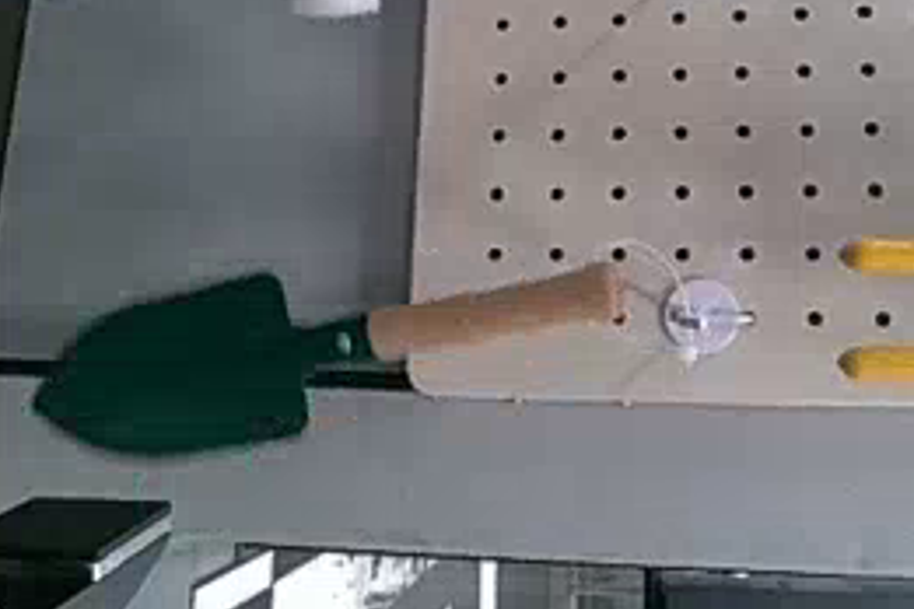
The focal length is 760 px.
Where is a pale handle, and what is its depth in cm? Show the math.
Location: (579, 299)
Edges: (374, 340), (621, 289)
Span in pixels = sqrt((621 - 374)^2 + (340 - 289)^2) = 252 px
True span ≈ 8.4 cm
Depth = focal length * true span / span in pixels = 760 * 8.4 / 252 = 25.3 cm
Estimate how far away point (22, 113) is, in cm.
43.8
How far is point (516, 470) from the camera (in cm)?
36.6
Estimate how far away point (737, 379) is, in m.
0.33
